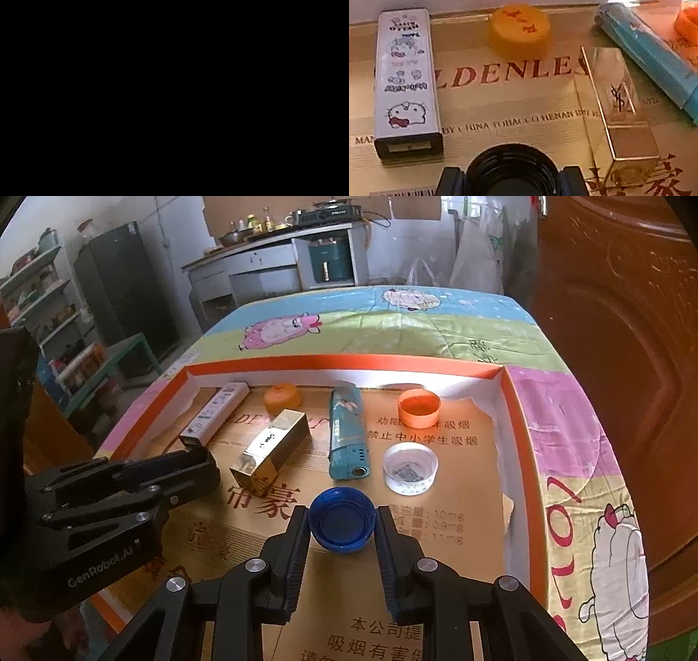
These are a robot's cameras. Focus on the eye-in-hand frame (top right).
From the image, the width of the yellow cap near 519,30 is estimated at 29 millimeters.
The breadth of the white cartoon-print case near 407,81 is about 24 millimeters.
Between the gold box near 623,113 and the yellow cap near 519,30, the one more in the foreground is the gold box.
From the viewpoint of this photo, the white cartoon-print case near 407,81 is 149 millimeters away.
